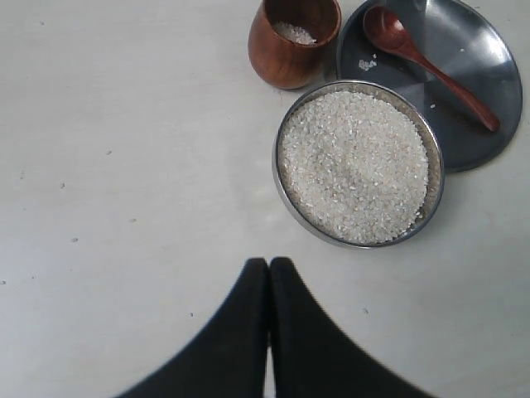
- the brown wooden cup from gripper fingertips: 24.8 cm
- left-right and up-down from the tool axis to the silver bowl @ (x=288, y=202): Right by 1.6 cm; down by 4.7 cm
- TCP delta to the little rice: Right by 2.7 cm; up by 6.8 cm; forward by 30.7 cm
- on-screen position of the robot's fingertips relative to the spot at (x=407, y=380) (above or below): Above
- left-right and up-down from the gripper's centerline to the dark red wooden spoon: Right by 16.8 cm; up by 3.1 cm
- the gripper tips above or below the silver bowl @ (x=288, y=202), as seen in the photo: Below
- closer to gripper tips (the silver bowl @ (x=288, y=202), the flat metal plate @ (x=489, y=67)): The silver bowl
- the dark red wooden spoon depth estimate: 41.7 cm
